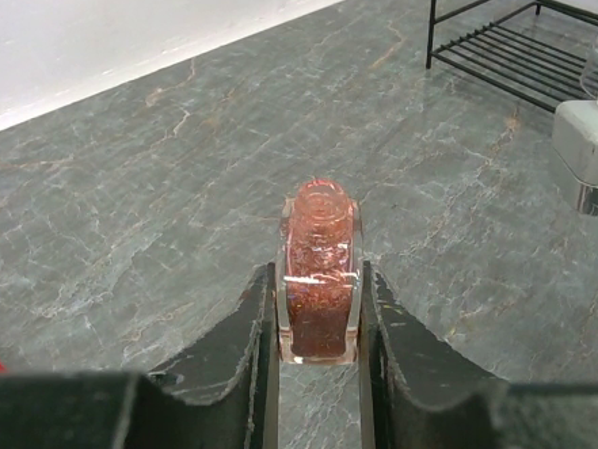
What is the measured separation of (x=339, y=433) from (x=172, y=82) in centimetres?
42.9

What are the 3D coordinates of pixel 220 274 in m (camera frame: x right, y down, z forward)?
(-0.054, 0.035, 0.376)

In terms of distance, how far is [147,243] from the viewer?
40.5 cm

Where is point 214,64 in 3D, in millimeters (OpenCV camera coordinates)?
(-95, -181, 603)

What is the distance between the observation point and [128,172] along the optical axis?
47.1 centimetres

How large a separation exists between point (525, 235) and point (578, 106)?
244 mm

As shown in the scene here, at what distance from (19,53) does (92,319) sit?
1.081 ft

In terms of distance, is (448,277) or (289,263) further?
(448,277)

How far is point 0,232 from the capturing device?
1.413 feet

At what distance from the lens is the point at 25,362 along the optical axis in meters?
0.340

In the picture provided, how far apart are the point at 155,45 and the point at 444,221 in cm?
41.1

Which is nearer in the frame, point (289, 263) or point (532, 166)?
point (289, 263)

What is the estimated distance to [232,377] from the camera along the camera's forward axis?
0.272ft

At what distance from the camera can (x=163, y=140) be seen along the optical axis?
50.2 cm

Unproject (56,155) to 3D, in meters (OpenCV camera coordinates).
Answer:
(-0.224, -0.064, 0.501)

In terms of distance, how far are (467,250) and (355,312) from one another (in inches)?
10.47

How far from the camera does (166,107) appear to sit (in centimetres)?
54.5

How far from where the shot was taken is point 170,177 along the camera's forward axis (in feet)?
1.512

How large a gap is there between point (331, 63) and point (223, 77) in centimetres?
12.0

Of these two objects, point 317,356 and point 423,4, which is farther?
point 423,4

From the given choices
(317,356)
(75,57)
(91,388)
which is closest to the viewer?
(91,388)

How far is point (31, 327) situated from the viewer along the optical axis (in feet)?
1.179

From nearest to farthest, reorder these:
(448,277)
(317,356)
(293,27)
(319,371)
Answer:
(317,356) < (319,371) < (448,277) < (293,27)
